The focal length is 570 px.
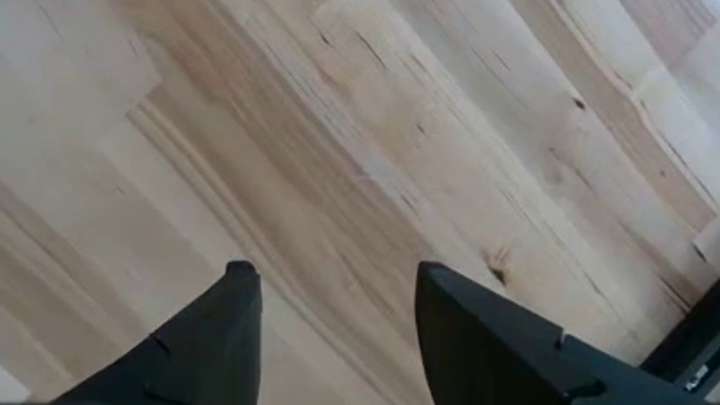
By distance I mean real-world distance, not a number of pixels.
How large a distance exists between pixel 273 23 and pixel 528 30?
0.12 metres

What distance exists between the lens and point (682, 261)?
30.8 centimetres

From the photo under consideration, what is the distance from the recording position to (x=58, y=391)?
22.2cm

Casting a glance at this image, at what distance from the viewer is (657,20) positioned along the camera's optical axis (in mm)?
291

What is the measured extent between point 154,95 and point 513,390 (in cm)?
19.4

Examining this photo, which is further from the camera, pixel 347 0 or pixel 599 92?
pixel 599 92

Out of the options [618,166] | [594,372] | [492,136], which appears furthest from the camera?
[618,166]

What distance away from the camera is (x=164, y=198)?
22.8 cm

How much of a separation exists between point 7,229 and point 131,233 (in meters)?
0.05

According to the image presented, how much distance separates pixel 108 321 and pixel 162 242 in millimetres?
40

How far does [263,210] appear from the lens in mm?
241

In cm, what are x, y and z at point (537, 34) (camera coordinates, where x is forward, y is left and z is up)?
(27.3, -8.1, 7.8)

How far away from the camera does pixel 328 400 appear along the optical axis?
258 millimetres

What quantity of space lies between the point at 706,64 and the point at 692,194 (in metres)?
0.07

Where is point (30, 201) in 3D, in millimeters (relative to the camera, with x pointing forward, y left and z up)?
(212, 131, 0)

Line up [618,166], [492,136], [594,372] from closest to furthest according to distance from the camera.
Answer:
1. [594,372]
2. [492,136]
3. [618,166]

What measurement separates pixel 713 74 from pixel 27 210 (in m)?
0.33

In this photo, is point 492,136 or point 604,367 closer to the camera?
point 604,367

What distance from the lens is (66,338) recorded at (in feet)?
0.72

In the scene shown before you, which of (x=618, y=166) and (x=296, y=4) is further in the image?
(x=618, y=166)

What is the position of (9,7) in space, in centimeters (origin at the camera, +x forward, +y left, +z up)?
(20.3, 13.6, 7.6)

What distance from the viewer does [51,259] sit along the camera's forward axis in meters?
0.22

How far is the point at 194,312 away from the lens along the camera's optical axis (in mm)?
78
